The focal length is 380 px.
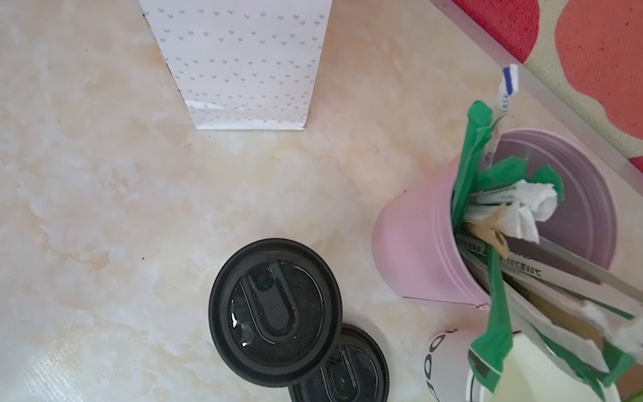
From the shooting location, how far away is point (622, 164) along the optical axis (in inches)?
17.94

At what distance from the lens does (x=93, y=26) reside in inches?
15.04

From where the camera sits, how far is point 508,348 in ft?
0.52

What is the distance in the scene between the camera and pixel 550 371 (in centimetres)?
25.2

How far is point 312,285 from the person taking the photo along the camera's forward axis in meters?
0.25

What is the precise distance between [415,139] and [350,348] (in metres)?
0.21

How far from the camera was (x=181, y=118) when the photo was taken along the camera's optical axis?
0.38 meters

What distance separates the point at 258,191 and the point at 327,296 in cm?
15.9

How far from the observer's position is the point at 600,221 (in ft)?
0.85

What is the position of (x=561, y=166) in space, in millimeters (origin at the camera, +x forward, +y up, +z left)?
(264, 20, -152)

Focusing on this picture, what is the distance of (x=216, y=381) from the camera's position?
13.22 inches

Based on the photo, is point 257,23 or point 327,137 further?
point 327,137

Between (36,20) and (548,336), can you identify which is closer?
(548,336)

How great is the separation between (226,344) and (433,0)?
1.367 ft

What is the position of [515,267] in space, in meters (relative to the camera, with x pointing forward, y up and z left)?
(0.233, -0.036, -0.110)

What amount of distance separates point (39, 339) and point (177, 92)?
0.840ft

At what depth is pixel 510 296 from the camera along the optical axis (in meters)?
0.20

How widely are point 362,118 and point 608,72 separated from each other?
24.6cm

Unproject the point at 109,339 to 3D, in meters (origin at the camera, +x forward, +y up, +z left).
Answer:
(0.328, -0.119, 0.196)

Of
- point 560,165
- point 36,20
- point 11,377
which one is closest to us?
point 560,165

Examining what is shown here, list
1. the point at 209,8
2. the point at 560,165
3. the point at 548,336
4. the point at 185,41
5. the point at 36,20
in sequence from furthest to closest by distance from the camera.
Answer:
the point at 36,20
the point at 560,165
the point at 185,41
the point at 209,8
the point at 548,336

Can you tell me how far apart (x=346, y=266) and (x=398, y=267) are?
0.07 m

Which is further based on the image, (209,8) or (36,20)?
(36,20)
